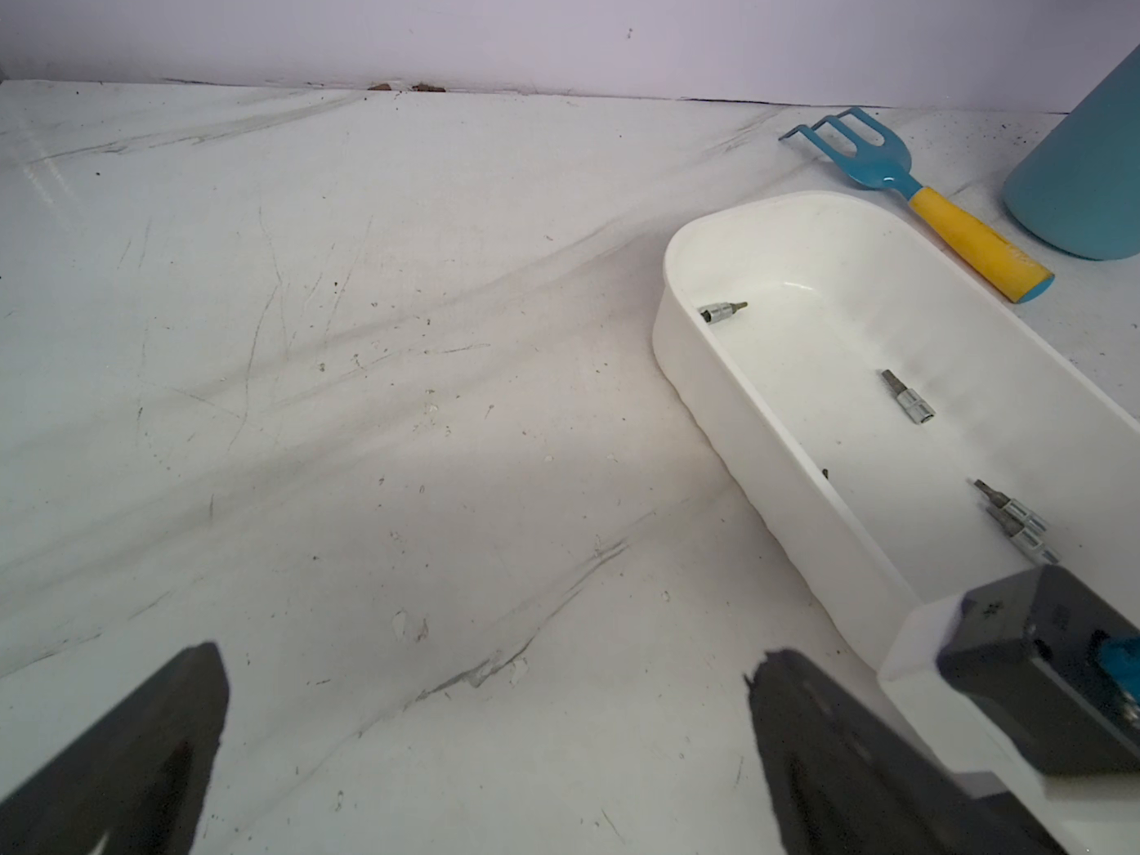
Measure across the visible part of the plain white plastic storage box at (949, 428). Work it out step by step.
Real size ≈ 17.2 cm
Opposite edges: (809, 585), (1034, 334)
Apparent size = √((1034 - 809)² + (585 - 334)²) = 337 px
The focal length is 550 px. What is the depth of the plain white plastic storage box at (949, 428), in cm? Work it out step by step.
Distance from the camera = focal length · real size / apparent size = 550 · 17.2 / 337 = 28.1 cm
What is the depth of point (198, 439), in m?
0.290
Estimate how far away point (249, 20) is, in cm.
44.8
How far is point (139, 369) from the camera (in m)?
0.312
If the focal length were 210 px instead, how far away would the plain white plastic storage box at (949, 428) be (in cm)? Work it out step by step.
Distance from the camera = focal length · real size / apparent size = 210 · 17.2 / 337 = 10.7 cm
